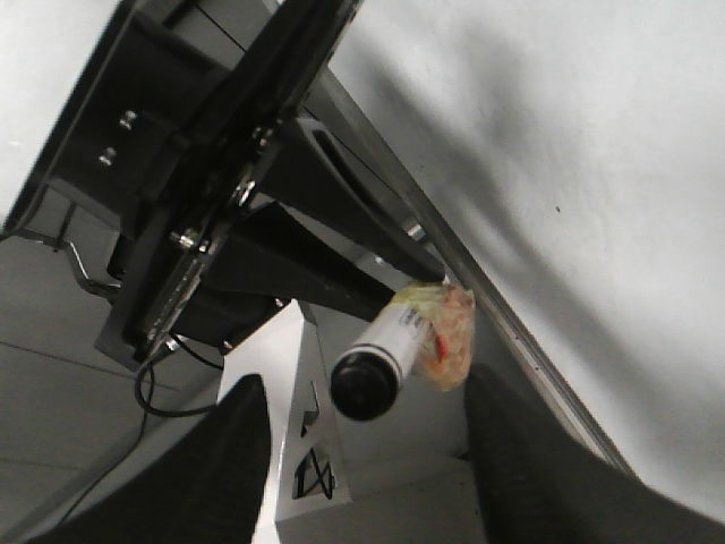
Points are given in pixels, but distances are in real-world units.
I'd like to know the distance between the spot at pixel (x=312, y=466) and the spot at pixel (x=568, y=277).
Roughly 433 millimeters.
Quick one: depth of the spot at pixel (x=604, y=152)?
Roughly 213 millimeters.
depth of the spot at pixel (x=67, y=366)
Roughly 1427 millimeters.
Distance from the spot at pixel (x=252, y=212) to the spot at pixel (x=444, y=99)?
Roughly 172 millimeters.
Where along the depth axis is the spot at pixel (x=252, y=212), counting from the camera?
Roughly 188 millimeters.
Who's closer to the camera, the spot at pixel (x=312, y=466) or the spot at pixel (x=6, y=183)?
The spot at pixel (x=6, y=183).
